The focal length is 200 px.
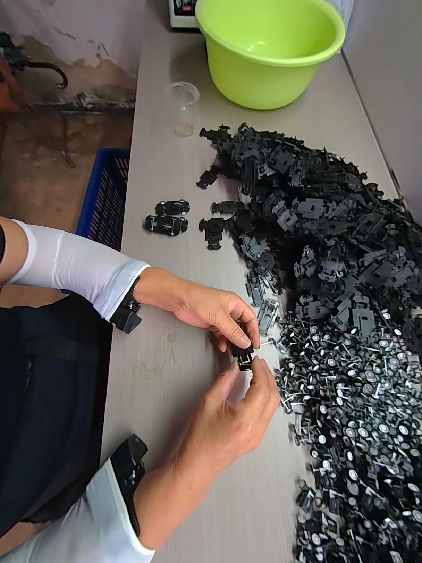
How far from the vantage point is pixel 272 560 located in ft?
0.809

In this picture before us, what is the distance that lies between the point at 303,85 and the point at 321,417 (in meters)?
0.680

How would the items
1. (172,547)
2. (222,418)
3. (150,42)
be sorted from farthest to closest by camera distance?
1. (150,42)
2. (172,547)
3. (222,418)

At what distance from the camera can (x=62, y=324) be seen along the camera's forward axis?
0.350 m

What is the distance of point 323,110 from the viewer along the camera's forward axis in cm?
51.4

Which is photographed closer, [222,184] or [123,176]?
[222,184]

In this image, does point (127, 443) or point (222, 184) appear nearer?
point (127, 443)

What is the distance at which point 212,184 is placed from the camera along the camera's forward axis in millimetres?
423

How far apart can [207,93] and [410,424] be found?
2.574 ft

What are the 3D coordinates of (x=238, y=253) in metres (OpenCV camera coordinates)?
(0.053, -0.053, 0.374)

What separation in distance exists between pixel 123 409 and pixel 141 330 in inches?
4.47

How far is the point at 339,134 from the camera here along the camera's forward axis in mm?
560

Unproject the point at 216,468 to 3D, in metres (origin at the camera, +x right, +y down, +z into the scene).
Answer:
(0.005, 0.196, 0.206)

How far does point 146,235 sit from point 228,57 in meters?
0.409

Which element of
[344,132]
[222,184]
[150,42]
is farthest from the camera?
[150,42]

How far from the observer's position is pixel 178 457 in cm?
21.6

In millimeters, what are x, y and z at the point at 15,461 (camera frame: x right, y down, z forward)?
(-246, 226, 247)

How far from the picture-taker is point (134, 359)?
1.018 ft

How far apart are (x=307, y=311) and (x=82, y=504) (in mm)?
384

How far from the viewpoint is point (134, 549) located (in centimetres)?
19.0

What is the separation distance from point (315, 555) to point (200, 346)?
285 mm

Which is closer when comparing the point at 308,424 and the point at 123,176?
the point at 308,424

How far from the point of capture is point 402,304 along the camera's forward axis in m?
0.341
